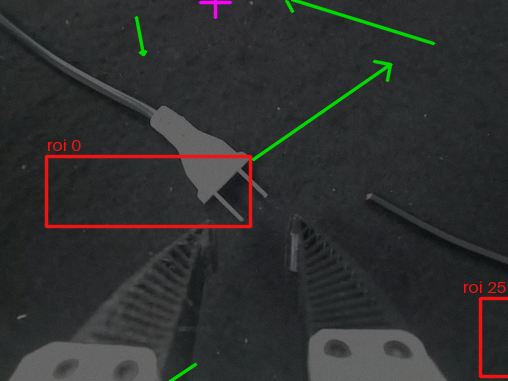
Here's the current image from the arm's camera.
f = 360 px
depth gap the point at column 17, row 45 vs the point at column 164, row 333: 67 millimeters.
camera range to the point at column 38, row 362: 72 millimeters.
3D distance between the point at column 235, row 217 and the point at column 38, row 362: 83 millimeters.
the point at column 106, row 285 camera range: 142 millimeters.
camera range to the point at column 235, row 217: 143 millimeters.
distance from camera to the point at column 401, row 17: 147 millimeters.
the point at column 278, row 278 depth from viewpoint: 141 millimeters.
